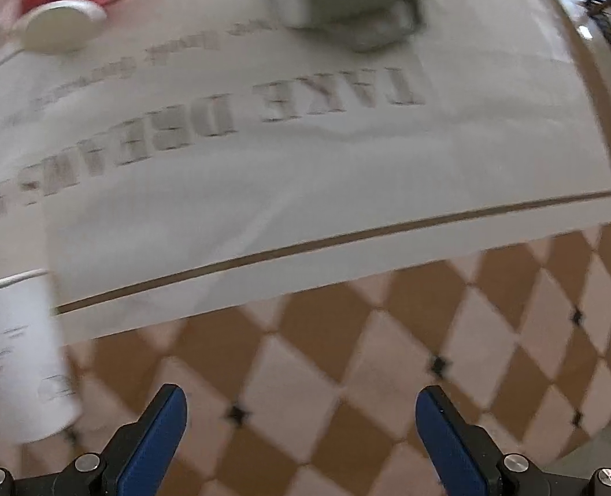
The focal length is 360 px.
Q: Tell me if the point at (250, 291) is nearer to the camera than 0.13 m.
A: nope
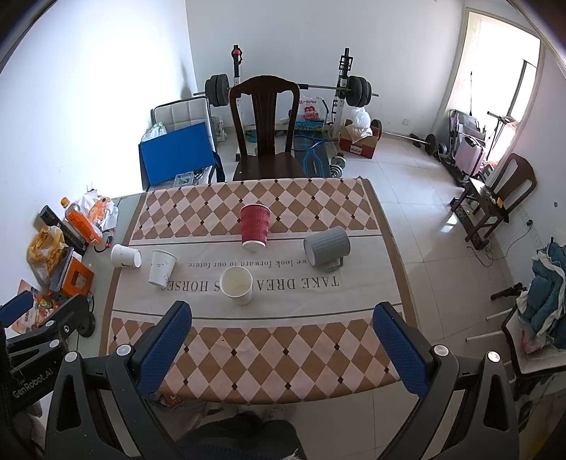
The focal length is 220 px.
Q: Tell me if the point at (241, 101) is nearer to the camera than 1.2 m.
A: nope
